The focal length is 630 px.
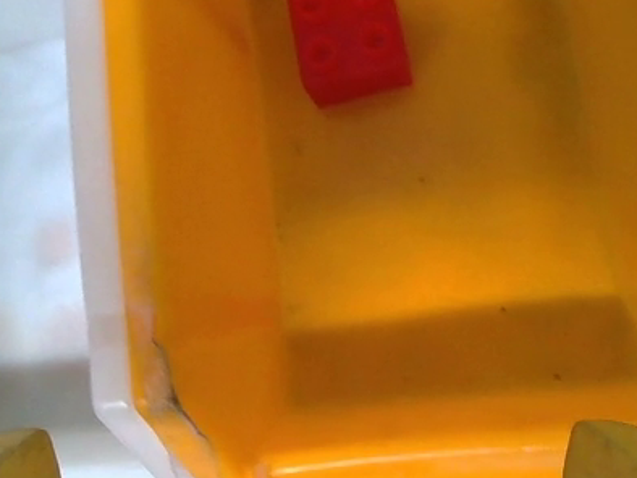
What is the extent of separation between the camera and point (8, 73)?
0.237m

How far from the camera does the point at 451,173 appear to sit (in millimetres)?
193

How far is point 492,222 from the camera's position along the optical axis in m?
0.189

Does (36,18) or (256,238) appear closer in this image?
(256,238)

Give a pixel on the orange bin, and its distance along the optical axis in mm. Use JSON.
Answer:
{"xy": [186, 231], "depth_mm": 146}

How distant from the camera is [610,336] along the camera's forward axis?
0.584 ft

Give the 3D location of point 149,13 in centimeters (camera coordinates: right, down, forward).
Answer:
(-3.9, -5.2, 14.1)

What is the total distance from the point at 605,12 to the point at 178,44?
0.333 feet

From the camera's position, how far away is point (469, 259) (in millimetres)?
189

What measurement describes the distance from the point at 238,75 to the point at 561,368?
0.419ft

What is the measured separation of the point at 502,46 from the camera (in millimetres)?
192

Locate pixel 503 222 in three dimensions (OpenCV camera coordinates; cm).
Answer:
(5.5, -0.5, 18.8)

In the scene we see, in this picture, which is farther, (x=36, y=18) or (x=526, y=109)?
(x=36, y=18)

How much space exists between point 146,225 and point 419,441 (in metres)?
0.080

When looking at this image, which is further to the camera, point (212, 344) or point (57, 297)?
point (57, 297)

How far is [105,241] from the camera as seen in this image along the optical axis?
0.135m

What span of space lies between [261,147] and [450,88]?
0.204 ft

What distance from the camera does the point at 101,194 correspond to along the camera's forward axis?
5.38 inches
